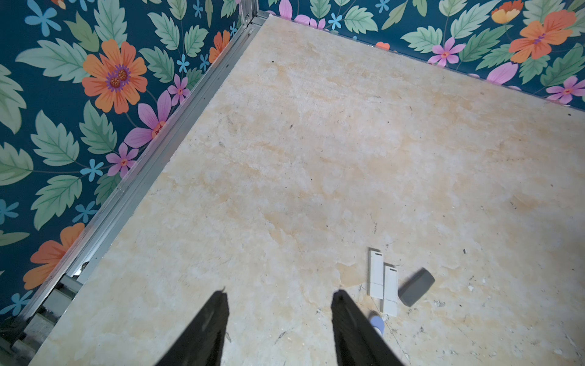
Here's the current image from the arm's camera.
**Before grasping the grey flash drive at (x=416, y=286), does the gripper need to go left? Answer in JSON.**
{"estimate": false}

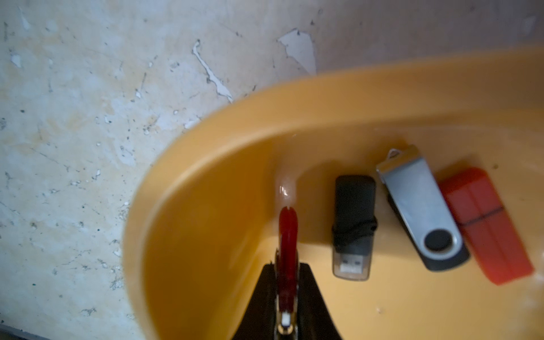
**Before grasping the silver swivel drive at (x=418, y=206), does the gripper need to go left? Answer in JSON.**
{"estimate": false}

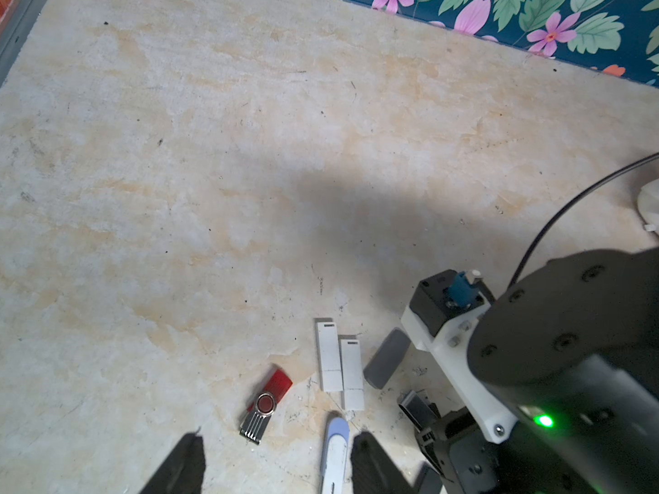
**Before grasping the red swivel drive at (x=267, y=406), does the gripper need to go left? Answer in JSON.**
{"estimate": true}

